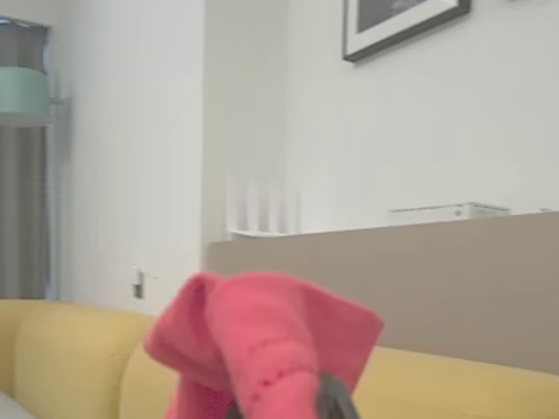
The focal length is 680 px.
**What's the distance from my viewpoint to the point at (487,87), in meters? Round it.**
about 1.44 m

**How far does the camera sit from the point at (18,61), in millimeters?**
about 3721 mm

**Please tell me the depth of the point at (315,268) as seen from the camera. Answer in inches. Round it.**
about 56 in

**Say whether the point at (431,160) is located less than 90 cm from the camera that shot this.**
nope

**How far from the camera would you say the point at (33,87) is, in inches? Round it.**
about 124 in

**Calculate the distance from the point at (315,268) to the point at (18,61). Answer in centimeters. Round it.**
about 284 cm

